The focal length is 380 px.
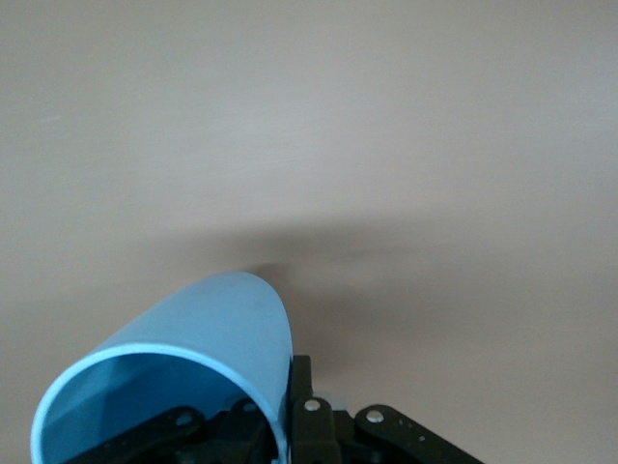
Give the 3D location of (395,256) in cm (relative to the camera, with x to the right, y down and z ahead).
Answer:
(6.5, 1.6, 29.0)

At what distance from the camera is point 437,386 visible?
31.0cm

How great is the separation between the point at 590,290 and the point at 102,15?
423 mm

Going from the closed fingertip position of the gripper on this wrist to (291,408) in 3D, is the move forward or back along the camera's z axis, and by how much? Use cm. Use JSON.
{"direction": "back", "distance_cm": 4.3}

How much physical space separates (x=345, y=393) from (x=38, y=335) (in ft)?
0.791

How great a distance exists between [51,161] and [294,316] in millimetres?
208

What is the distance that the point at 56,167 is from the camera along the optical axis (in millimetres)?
262

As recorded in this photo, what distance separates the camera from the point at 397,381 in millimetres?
307

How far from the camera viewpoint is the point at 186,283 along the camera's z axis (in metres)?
0.282

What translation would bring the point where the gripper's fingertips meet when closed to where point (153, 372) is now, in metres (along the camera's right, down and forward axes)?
(-0.069, 0.006, 0.021)

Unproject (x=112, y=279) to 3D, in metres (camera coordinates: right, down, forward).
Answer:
(-0.149, 0.033, 0.278)

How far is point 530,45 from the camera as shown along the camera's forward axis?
27.3cm

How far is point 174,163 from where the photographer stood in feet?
0.879

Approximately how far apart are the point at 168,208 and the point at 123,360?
136mm

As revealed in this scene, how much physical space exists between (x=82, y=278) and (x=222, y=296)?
0.164 m

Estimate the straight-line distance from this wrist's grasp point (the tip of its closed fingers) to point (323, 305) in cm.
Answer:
12.9

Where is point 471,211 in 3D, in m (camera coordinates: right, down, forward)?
(0.124, -0.019, 0.289)

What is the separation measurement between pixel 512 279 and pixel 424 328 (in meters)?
0.081

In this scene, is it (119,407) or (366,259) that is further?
(366,259)

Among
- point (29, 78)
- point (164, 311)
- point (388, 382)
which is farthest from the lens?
point (388, 382)

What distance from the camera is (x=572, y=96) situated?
0.281 meters

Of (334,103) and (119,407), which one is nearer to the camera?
(119,407)

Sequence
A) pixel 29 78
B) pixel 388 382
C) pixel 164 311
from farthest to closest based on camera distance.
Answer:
1. pixel 388 382
2. pixel 29 78
3. pixel 164 311

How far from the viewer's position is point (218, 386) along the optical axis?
21.7 centimetres

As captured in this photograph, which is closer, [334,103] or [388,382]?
[334,103]

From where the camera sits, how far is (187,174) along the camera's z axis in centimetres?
27.0

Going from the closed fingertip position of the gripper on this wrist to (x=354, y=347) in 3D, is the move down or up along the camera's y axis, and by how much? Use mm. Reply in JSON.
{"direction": "down", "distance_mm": 27}
